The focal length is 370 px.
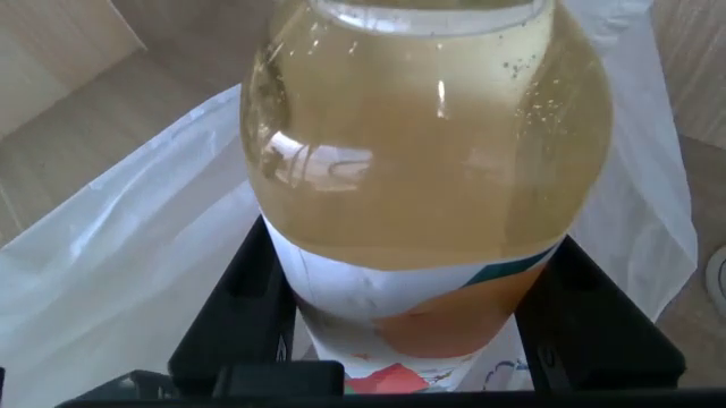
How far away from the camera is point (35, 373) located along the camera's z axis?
0.183 meters

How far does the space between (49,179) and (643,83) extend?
441 mm

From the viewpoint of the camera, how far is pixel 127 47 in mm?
435

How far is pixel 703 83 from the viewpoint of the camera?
0.692 feet

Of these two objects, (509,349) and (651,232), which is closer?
(651,232)

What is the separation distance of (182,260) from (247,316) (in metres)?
0.144

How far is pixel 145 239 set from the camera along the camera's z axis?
18.3 cm

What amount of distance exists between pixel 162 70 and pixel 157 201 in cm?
30.8

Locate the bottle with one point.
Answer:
(425, 170)

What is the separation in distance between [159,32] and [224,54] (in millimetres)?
91

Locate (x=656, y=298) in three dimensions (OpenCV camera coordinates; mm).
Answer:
(105, 35, 131)

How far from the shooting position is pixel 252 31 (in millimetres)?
433

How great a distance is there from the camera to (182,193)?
18.1cm

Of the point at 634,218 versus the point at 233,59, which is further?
the point at 233,59

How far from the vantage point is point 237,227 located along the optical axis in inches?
7.95

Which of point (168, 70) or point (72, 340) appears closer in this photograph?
point (72, 340)

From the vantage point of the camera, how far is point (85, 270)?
6.87 inches

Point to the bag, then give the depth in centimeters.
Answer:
(114,272), 18.2 centimeters

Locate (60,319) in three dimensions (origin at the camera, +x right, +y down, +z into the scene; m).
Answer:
(-0.148, 0.058, 0.180)
